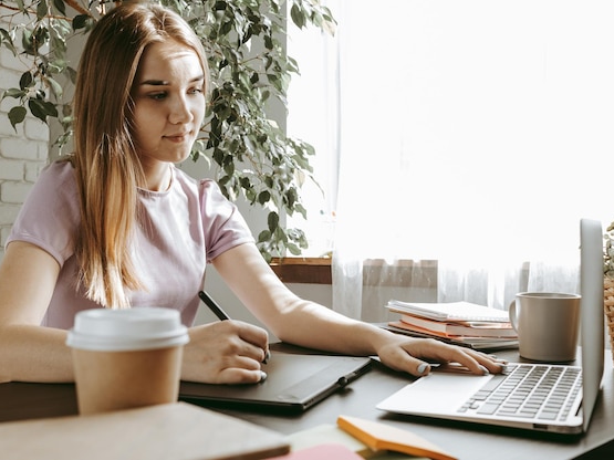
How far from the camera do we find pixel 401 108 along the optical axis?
7.96 feet

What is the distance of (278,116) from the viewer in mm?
2776

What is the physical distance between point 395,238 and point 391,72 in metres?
0.58

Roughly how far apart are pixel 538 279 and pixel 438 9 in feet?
3.11

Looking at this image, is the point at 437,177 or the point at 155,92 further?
the point at 437,177

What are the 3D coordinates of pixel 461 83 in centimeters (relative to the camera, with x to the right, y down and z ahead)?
(51, -48, 231)

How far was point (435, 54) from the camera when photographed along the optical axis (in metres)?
2.36

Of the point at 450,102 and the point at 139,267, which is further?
the point at 450,102

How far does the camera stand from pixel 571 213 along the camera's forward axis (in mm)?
2119

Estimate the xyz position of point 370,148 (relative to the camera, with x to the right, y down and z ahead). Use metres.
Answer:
(0.22, -0.29, 2.48)

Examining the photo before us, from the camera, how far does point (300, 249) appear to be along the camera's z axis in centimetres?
236

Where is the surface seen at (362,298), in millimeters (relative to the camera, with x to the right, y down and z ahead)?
(197, 242, 2500)

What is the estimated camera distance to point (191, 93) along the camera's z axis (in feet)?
4.88

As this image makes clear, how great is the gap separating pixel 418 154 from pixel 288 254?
25.6 inches

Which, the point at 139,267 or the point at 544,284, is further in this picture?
the point at 544,284

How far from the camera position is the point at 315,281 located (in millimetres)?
2618

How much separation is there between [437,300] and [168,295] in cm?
114

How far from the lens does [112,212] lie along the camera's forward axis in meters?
1.32

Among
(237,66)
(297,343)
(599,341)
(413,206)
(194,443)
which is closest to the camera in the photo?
(194,443)

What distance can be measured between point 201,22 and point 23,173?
1.01 m

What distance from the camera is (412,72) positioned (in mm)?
2403

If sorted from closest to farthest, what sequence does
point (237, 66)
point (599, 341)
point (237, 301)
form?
point (599, 341), point (237, 66), point (237, 301)

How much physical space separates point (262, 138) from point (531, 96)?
0.85 meters
